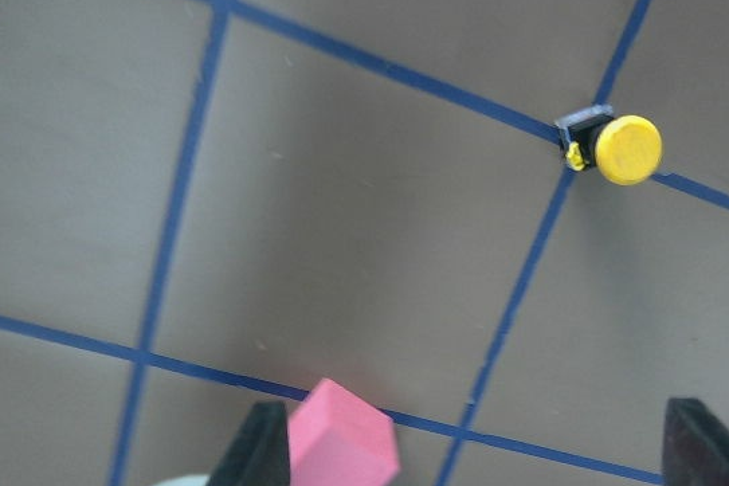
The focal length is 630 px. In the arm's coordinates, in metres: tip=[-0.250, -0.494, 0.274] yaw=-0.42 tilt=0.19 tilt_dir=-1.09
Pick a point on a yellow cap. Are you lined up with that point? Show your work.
Yellow cap: pixel (628, 141)
Spot straight below the gripper: (394, 189)
Offset right in the image ≈ 0.126 m
Offset up in the image ≈ 0.037 m
Image right, in the arm's axes = (cos(yaw), sin(yaw)) = (cos(-0.42), sin(-0.42)) = (0.913, -0.408)
Image up, in the arm's axes = (-sin(yaw), cos(yaw)) = (0.408, 0.913)
Move = offset right × image right + offset up × image up = 0.126 × (0.913, -0.408) + 0.037 × (0.408, 0.913) = (0.130, -0.018) m
New position = tip + move = (-0.250, -0.494) + (0.130, -0.018) = (-0.120, -0.512) m
Distance to move = √(0.130² + (-0.018)²) = 0.131 m
Lined up (within 0.02 m)? 0.131 ≥ 0.02, so no
